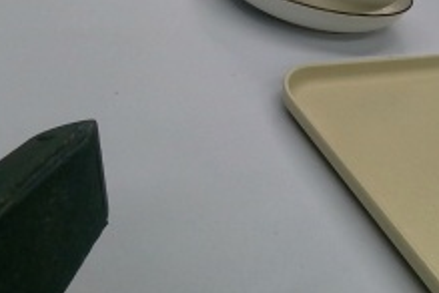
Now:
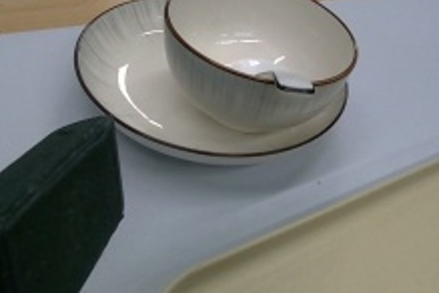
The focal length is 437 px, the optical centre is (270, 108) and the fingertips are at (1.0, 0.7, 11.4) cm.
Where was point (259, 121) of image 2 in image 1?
out of view
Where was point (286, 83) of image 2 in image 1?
out of view
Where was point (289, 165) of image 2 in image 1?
[366, 45]
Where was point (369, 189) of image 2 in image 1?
[430, 56]
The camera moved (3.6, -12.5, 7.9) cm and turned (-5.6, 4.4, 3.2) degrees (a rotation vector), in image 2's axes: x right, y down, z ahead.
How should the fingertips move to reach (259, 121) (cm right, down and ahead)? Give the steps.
In image 1: out of view, so can't triangulate
Depth ≈ 23.6 cm
Right of the camera = (x - centre x) × depth / focal length = (259 - 270) × 23.6 / 437 = -0.6 cm
Down from the camera = (y - centre y) × depth / focal length = (121 - 108) × 23.6 / 437 = 0.7 cm
From the fingertips = (right, down, depth) - fingertips = (-0.6, 0.7, 23.6) - (1.0, 0.7, 11.4) = (-1.6, 0.0, 12.2) cm
Between the fingers? no
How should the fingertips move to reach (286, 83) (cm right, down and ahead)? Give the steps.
In image 1: out of view, so can't triangulate
Depth ≈ 21.7 cm
Right of the camera = (x - centre x) × depth / focal length = (286 - 270) × 21.7 / 437 = 0.8 cm
Down from the camera = (y - centre y) × depth / focal length = (83 - 108) × 21.7 / 437 = -1.2 cm
From the fingertips = (right, down, depth) - fingertips = (0.8, -1.2, 21.7) - (1.0, 0.7, 11.4) = (-0.2, -1.9, 10.3) cm
Between the fingers? no
